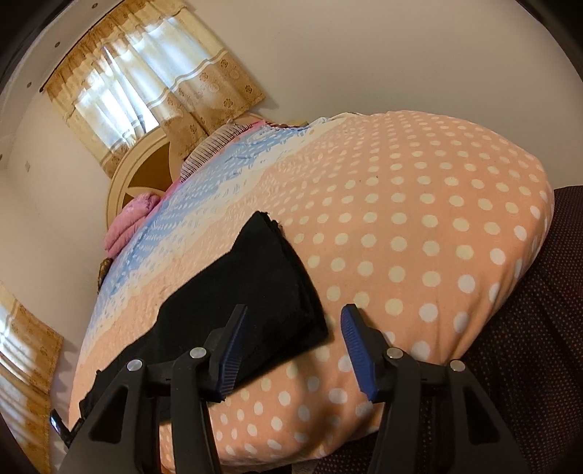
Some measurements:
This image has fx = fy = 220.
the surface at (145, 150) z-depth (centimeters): 144.9
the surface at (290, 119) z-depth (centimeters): 176.1
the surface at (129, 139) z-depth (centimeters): 137.0
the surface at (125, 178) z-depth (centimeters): 149.8
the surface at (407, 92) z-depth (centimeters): 90.2
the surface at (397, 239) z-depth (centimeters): 13.4
